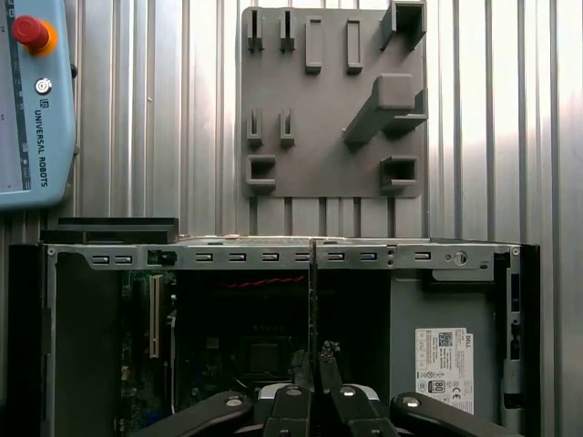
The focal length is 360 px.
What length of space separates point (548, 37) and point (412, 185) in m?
0.26

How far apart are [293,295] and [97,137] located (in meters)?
0.28

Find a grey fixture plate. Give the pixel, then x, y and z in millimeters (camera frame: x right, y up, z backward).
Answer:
[332,100], at (48, 139, -409)

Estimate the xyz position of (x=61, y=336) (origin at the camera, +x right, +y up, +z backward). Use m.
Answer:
(-0.169, -0.084, -0.265)

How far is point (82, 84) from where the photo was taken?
406mm

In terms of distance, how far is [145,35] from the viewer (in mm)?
409

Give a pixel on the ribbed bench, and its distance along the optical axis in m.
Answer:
(510, 118), 0.422 m

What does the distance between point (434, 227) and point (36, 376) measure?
0.39 metres

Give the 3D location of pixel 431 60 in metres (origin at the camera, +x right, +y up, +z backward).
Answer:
(0.165, 0.191, -0.420)

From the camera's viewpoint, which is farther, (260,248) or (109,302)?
(109,302)

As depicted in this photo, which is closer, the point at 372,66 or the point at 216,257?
the point at 216,257

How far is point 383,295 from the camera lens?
0.916ft

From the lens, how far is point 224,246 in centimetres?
24.3

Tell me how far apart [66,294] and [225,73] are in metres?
0.28

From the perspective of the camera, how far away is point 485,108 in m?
0.42

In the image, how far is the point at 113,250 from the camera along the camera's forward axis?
0.779 feet

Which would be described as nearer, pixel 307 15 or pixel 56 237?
pixel 56 237

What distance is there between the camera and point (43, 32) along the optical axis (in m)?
0.35

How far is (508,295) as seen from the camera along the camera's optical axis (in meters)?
0.25
